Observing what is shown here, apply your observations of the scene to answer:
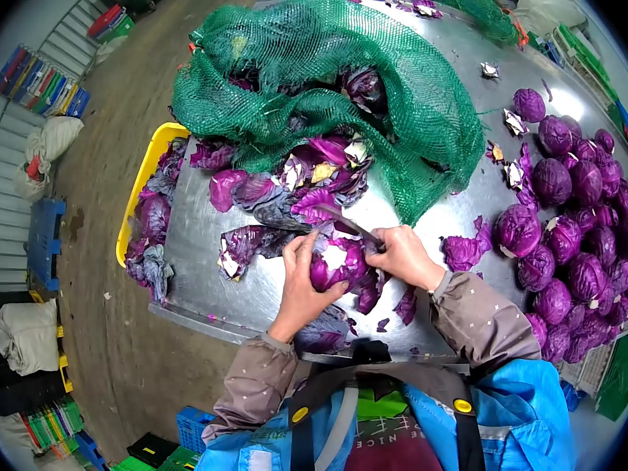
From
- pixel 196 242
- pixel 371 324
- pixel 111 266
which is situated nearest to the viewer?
pixel 371 324

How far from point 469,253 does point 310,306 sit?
32.6 centimetres

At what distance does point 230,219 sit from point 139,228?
41.2 cm

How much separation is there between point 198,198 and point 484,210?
61.4 cm

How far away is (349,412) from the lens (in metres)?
0.180

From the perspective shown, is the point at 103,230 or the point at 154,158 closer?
the point at 154,158

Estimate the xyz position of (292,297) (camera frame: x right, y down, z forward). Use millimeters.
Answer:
(-30, 88, 333)

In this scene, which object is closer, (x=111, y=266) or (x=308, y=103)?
(x=308, y=103)

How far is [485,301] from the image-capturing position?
0.229 metres

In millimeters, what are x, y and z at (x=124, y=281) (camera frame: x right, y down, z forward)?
(-1318, 315, 1277)

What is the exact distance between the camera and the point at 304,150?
423 mm

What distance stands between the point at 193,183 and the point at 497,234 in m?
0.650

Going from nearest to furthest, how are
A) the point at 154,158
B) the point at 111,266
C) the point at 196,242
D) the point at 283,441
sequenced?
the point at 283,441 → the point at 196,242 → the point at 154,158 → the point at 111,266

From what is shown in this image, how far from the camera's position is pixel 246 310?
1.456 ft

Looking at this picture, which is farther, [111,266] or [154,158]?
[111,266]

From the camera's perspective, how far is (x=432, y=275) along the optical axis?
0.939ft

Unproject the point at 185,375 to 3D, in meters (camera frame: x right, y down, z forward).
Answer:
(-0.835, 0.924, 1.220)

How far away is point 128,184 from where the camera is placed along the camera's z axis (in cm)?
134.3

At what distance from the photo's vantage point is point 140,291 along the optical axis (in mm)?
1233

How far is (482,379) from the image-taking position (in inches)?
8.31

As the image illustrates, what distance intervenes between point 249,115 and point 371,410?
43.1 centimetres

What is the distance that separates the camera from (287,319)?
0.325m

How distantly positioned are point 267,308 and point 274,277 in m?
0.063
